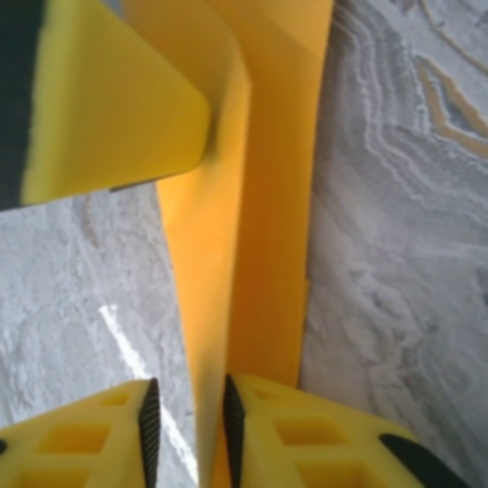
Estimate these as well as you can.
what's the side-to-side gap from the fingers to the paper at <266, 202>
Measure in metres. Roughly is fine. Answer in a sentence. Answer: The off-center distance of the paper at <266, 202> from the gripper centerline is 0.02 meters right.
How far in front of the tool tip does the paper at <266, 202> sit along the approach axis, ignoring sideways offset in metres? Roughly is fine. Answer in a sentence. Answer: Measured along the approach axis, the fingertips are short of the paper at <266, 202> by 0.02 meters.
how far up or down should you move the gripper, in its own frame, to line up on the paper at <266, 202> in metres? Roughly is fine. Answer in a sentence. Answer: In the wrist view, the vertical jog that puts the tool tip in line with the paper at <266, 202> is 0.04 meters up.
